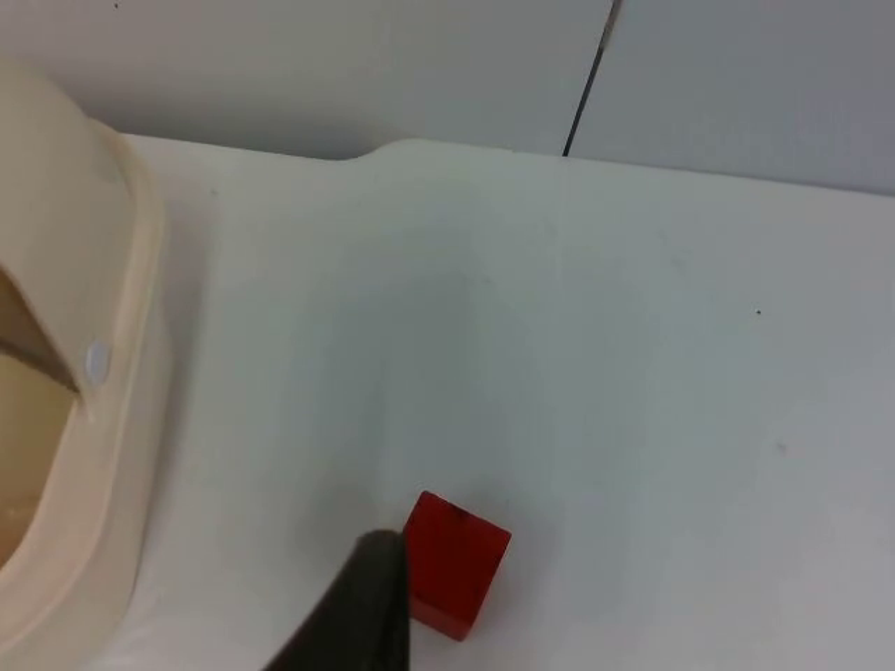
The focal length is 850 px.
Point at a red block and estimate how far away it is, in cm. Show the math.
Pixel: (455, 562)
Endpoints: (416, 619), (470, 513)
Span in the image = sqrt((470 - 416)^2 + (619 - 513)^2) = 119 px
True span ≈ 6.0 cm
Depth = focal length * true span / span in the image = 850 * 6.0 / 119 = 42.9 cm
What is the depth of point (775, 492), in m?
0.492
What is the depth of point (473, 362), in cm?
51.2
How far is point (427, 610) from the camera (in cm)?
40.6
